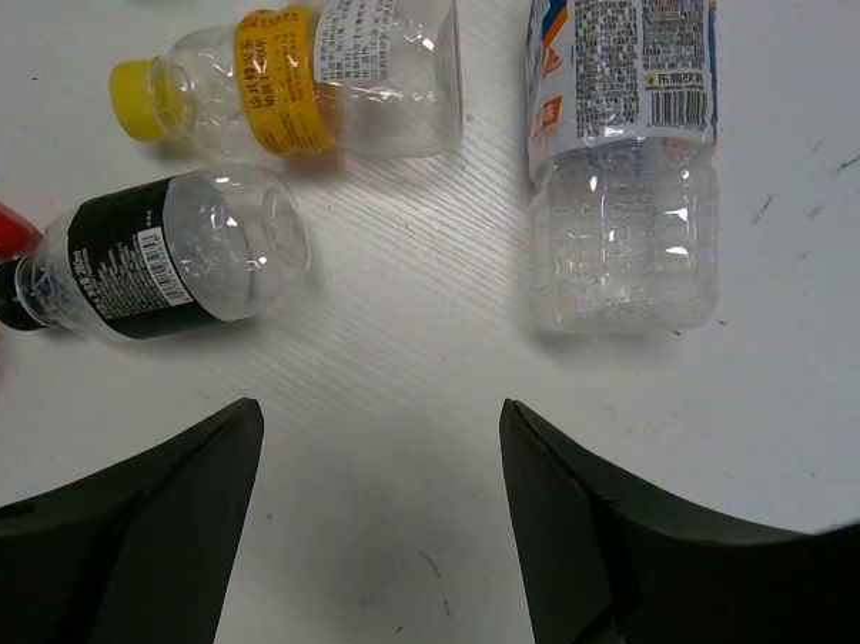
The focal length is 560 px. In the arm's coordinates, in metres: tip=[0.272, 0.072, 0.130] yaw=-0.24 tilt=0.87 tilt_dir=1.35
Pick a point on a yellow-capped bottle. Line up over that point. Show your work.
Yellow-capped bottle: pixel (348, 74)
Going straight down, the gripper lands at: (396, 380)
Offset right in the image ≈ -0.016 m
Offset up in the image ≈ 0.116 m
Image right, in the arm's axes = (cos(yaw), sin(yaw)) = (cos(-0.24), sin(-0.24)) = (0.971, -0.238)
Image up, in the arm's axes = (-sin(yaw), cos(yaw)) = (0.238, 0.971)
Move = offset right * image right + offset up * image up = -0.016 * (0.971, -0.238) + 0.116 * (0.238, 0.971) = (0.012, 0.116) m
Target = tip + move = (0.272, 0.072) + (0.012, 0.116) = (0.284, 0.188) m
Distance to move = sqrt(0.012^2 + 0.116^2) = 0.117 m
Lined up to begin with (within 0.02 m)? 0.117 >= 0.02, so no
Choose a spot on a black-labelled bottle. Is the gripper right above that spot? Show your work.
Black-labelled bottle: pixel (193, 250)
Going straight down, the gripper lands at: (396, 380)
Offset right in the image ≈ -0.071 m
Offset up in the image ≈ 0.051 m
Image right, in the arm's axes = (cos(yaw), sin(yaw)) = (cos(-0.24), sin(-0.24)) = (0.971, -0.238)
Image up, in the arm's axes = (-sin(yaw), cos(yaw)) = (0.238, 0.971)
Move = offset right * image right + offset up * image up = -0.071 * (0.971, -0.238) + 0.051 * (0.238, 0.971) = (-0.057, 0.066) m
Target = tip + move = (0.272, 0.072) + (-0.057, 0.066) = (0.215, 0.138) m
Distance to move = sqrt((-0.057)^2 + 0.066^2) = 0.087 m
Lined up (within 0.02 m)? 0.087 >= 0.02, so no
